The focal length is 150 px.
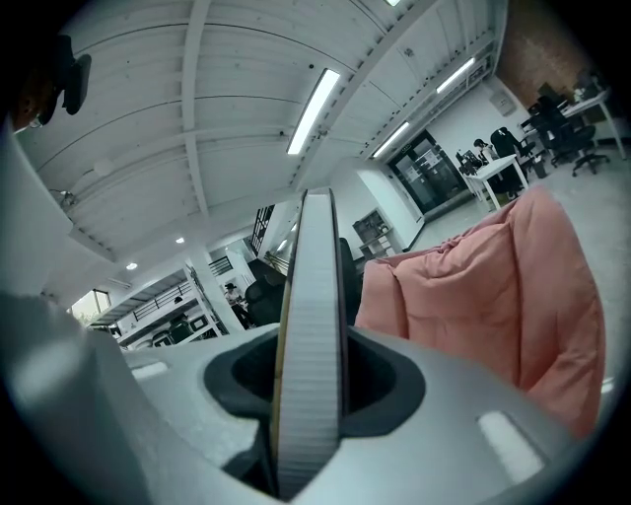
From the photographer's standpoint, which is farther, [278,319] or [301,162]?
[301,162]

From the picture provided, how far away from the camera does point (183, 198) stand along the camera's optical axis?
184.9 cm

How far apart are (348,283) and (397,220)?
10.102 feet

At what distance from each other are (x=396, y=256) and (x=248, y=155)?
2549mm

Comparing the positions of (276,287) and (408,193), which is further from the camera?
(408,193)

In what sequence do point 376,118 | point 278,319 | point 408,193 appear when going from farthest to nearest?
point 408,193, point 376,118, point 278,319

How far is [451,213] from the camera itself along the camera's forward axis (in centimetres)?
361.3

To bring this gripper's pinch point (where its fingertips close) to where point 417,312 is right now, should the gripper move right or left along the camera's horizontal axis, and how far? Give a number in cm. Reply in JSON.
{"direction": "right", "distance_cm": 33.9}

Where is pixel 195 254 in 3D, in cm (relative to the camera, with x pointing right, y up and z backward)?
(-206.4, -4.8, -213.1)

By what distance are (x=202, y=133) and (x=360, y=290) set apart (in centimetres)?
244.2

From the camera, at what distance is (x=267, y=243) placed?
563.6 centimetres

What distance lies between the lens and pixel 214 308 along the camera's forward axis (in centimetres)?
199.2

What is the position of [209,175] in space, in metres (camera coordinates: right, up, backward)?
(-1.653, 1.195, -1.852)

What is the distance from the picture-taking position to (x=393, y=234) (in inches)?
132.96

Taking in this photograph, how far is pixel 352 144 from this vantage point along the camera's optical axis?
3127mm

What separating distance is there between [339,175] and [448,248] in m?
4.02

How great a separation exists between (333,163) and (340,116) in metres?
1.62

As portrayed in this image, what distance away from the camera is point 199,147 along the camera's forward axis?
1.36m

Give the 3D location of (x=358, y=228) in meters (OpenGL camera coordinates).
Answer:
(1.165, 0.661, -3.991)

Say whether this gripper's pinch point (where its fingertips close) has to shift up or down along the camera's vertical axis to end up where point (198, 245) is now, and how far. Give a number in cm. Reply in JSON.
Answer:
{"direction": "up", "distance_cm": 17.7}

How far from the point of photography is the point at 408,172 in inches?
166.76

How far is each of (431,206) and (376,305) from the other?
5554mm

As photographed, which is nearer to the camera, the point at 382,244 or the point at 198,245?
the point at 198,245

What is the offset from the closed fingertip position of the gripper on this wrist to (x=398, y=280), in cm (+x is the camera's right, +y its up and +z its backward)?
(30.4, -5.0, -38.3)

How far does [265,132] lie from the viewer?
1.78 metres

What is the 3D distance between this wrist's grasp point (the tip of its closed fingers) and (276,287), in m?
1.31

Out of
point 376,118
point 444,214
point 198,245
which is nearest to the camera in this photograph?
point 198,245
